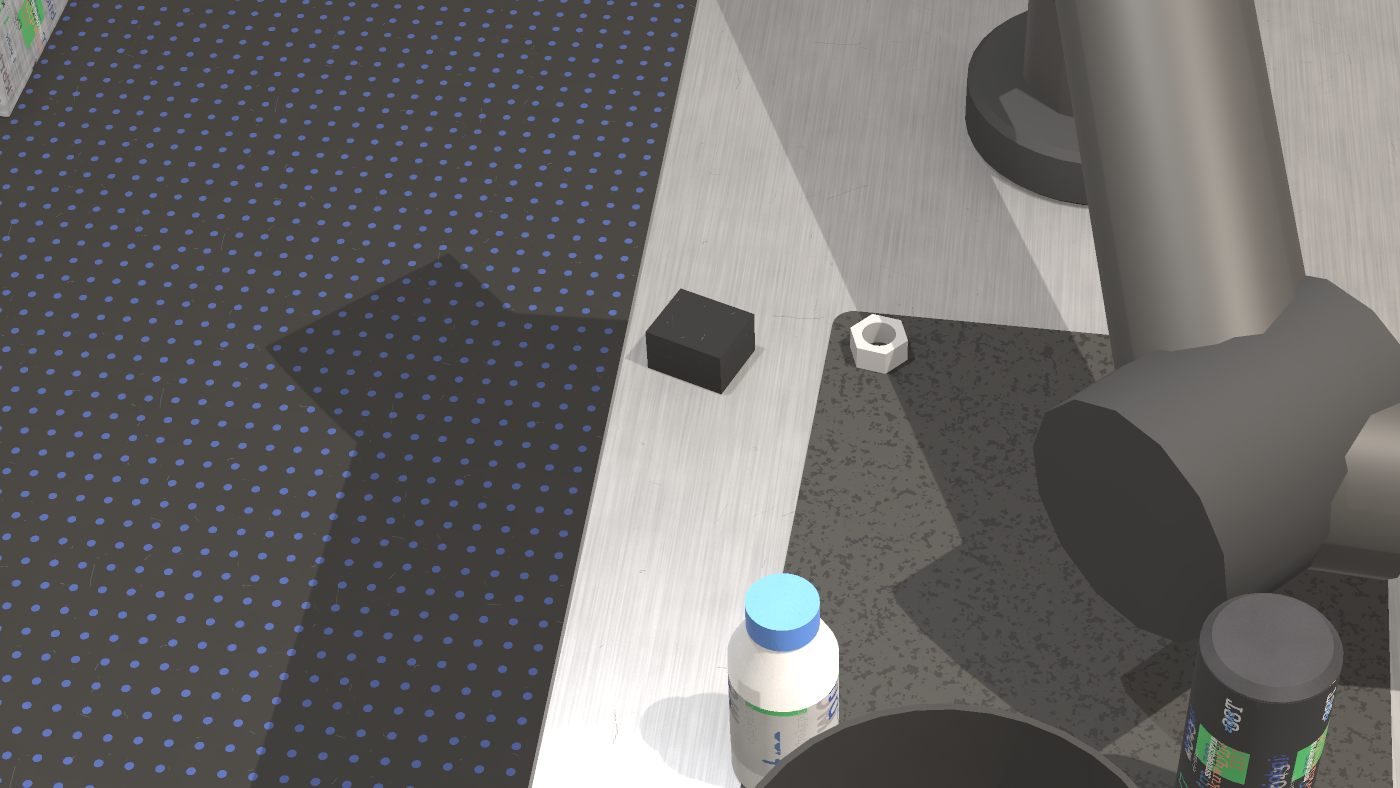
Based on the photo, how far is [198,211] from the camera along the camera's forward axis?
2.526 meters

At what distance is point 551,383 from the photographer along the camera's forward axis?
233.5 centimetres

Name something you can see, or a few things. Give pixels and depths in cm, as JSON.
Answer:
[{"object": "bottle", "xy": [779, 675], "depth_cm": 100.8}, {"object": "block", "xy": [700, 341], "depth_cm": 122.6}]

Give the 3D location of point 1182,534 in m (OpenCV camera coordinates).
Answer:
(0.187, 0.054, 0.976)

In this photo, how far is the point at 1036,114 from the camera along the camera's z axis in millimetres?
1326

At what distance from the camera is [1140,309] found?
1.022 meters

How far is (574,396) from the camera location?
232.2 centimetres

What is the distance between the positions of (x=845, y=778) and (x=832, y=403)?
0.915 feet

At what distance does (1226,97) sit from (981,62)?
13.20 inches

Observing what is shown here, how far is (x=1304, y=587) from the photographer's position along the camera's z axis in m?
1.135

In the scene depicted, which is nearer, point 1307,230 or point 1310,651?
point 1310,651

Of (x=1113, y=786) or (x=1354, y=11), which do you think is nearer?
(x=1113, y=786)

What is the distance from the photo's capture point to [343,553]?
219.4 cm

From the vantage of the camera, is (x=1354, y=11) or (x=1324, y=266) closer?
(x=1324, y=266)

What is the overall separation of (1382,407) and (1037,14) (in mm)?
380

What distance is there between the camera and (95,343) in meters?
2.394

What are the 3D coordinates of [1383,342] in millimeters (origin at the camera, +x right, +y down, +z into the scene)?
(272, -21, 1004)

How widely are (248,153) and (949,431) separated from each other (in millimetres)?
1519
